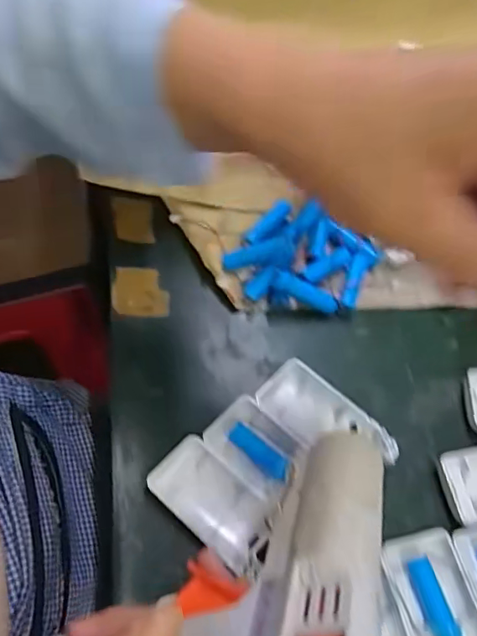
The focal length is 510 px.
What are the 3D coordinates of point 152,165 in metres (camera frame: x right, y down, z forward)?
(-0.045, -0.076, 0.277)

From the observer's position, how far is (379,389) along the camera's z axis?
363 millimetres

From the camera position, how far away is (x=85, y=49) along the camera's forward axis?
8.83 inches

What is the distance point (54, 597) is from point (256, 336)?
231mm

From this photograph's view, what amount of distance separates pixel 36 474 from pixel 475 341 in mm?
343

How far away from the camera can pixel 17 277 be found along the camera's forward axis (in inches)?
24.43

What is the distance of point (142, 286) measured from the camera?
39.2cm

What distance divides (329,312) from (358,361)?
0.042 m

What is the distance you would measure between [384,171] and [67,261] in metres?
0.528

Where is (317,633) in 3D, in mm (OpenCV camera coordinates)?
(29, 115, 170)

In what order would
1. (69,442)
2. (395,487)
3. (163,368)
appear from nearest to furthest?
1. (395,487)
2. (163,368)
3. (69,442)

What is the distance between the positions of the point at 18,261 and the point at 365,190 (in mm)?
513

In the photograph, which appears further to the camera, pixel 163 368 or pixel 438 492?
pixel 163 368

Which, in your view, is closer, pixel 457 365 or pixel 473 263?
pixel 473 263

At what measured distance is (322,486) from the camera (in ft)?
0.770

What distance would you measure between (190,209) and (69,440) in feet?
0.713

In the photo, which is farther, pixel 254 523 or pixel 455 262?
pixel 254 523

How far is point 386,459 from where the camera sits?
0.320 meters

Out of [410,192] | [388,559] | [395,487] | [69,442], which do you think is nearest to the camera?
[410,192]

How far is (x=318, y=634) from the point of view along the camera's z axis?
170 mm

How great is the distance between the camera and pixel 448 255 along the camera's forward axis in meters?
0.192

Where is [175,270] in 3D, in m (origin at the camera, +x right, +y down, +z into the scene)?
(-0.049, -0.034, 0.404)

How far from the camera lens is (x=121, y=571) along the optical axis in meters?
0.283
